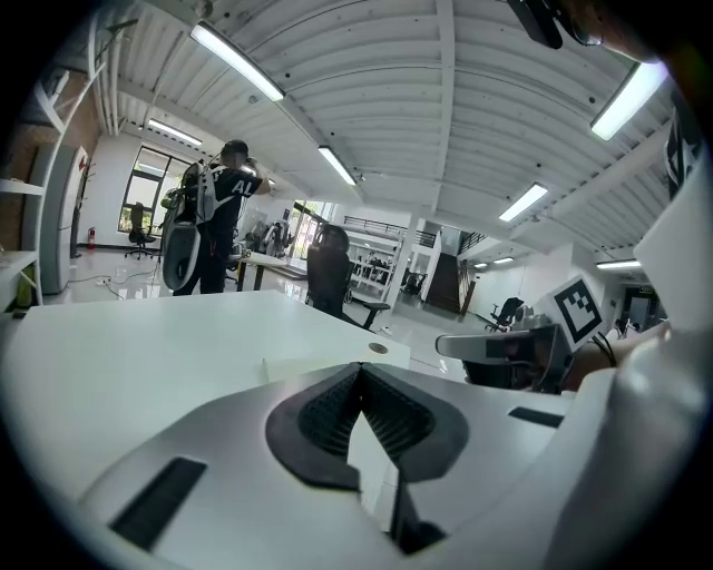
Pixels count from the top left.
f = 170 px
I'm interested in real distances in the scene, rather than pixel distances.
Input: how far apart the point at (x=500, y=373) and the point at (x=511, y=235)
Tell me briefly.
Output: Looks like 4.62m.
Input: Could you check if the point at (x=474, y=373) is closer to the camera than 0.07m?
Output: nope
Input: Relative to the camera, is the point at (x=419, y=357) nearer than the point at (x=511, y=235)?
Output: yep
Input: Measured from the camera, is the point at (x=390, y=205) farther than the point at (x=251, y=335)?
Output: yep
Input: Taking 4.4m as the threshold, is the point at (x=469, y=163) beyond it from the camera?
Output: nope
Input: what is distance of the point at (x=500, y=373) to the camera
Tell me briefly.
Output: Maybe 0.14m.
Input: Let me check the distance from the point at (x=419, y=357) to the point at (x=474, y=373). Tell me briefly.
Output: Straight line: 2.33m.
